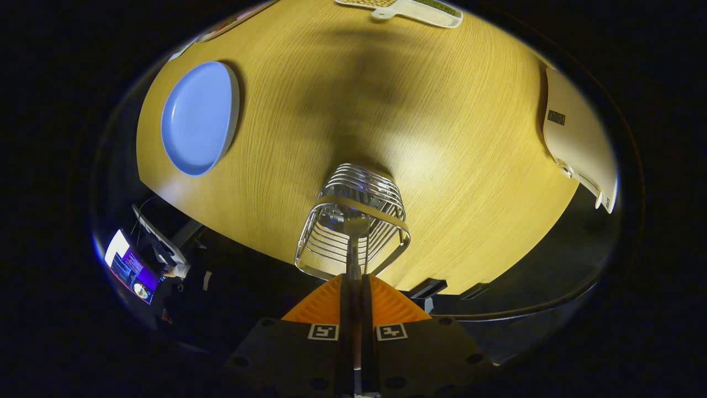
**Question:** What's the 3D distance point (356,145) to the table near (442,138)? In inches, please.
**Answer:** approximately 3.6 in

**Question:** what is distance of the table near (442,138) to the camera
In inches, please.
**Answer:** approximately 6.4 in

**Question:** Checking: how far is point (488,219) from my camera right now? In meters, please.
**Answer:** approximately 0.214 m

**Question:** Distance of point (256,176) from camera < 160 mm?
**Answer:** no

